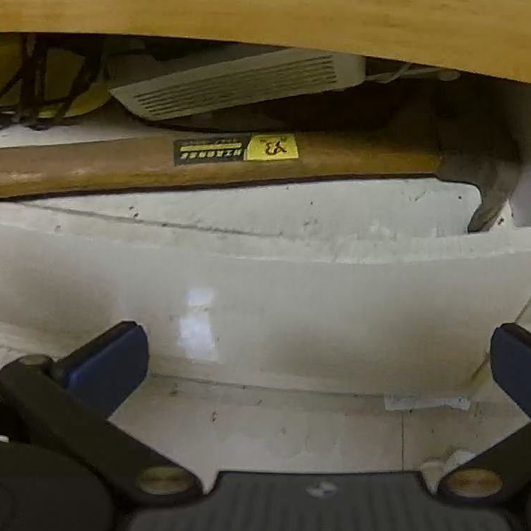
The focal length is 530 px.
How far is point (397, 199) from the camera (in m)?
0.291
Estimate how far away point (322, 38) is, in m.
0.169
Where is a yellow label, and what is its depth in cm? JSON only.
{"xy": [264, 146], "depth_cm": 27.3}
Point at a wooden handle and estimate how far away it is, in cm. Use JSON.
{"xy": [169, 161], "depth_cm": 26.3}
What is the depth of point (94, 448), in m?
0.062
